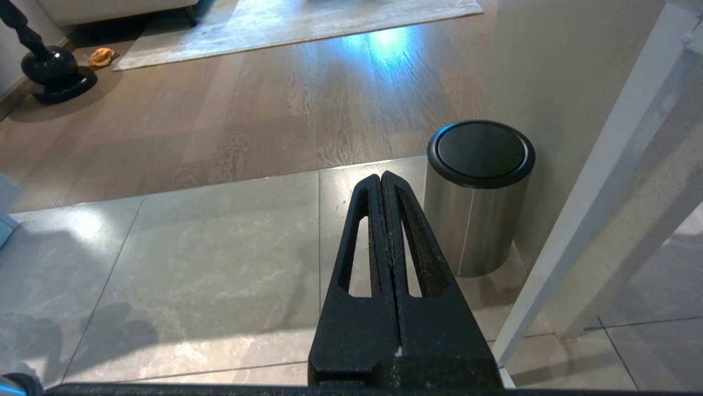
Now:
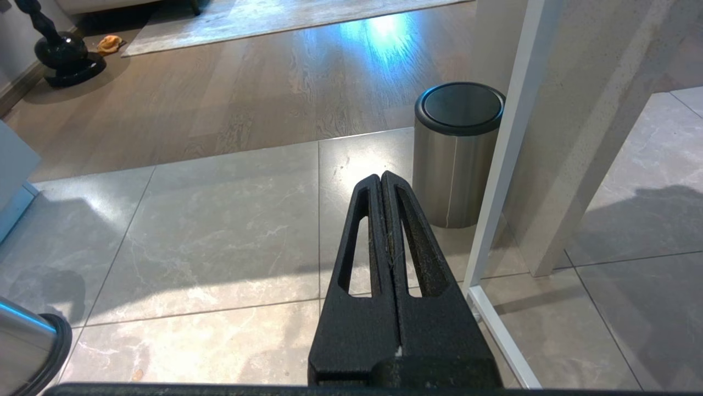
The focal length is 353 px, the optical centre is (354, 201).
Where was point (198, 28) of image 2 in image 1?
[194, 40]
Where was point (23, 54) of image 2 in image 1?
[9, 70]
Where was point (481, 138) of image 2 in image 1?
[502, 191]
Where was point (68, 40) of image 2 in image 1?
[57, 55]
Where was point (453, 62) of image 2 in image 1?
[462, 82]
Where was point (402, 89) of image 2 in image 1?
[408, 112]
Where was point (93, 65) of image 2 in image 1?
[84, 80]
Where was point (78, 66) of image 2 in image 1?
[68, 82]
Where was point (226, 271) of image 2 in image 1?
[217, 324]
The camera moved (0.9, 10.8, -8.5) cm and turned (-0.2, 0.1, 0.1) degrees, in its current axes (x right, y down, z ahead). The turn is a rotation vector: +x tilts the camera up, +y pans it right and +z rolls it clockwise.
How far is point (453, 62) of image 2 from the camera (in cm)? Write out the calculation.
In image 1: (462, 82)
Lens distortion: small
Without the rotation = (462, 82) rotated by (0.2, -0.1, -0.1) degrees = (461, 81)
Shift in y = 81 − 62 = 19 px
Pixels from centre = 81 − 201 = -120 px
Depth = (focal length × move down − pixels from centre × move ahead) ÷ shift = (353 × 10.8 − (-120) × (-8.5)) ÷ 19 = (3812.4 − 1020) ÷ 19 = 2792.4 ÷ 19 = 147.0 cm
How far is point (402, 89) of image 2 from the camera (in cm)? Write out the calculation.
In image 1: (408, 112)
Lens distortion: small
Without the rotation = (408, 112) rotated by (0.2, -0.1, -0.1) degrees = (407, 111)
Shift in y = 111 − 89 = 22 px
Pixels from centre = 111 − 201 = -90 px
Depth = (focal length × move down − pixels from centre × move ahead) ÷ shift = (353 × 10.8 − (-90) × (-8.5)) ÷ 22 = (3812.4 − 765) ÷ 22 = 3047.4 ÷ 22 = 138.5 cm
